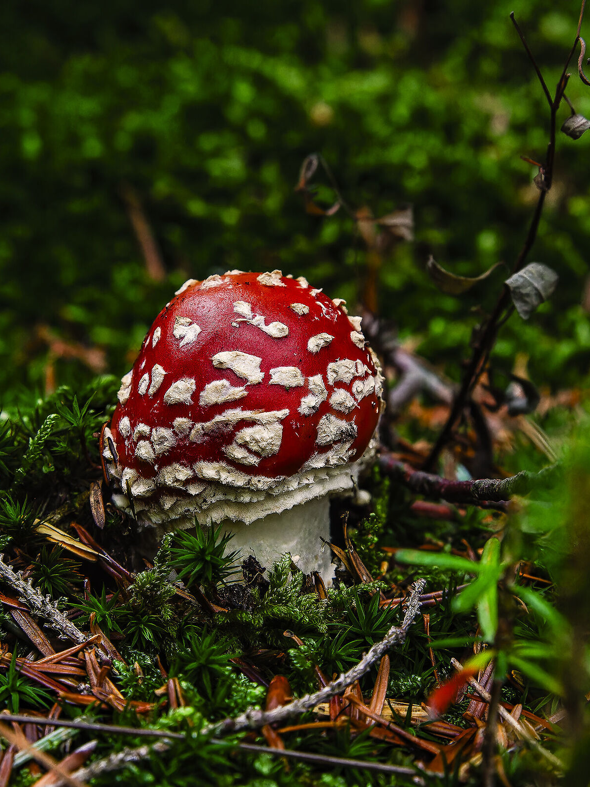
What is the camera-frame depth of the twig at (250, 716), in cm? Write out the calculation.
Opposite edges: (76, 780), (426, 582)
Real size across the view ≈ 7.4 cm
Apparent size = sqrt((426 - 76)^2 + (780 - 582)^2) = 402 px
Focal length ≈ 2290 px
Depth = focal length * real size / apparent size = 2290 * 7.4 / 402 = 42.2 cm
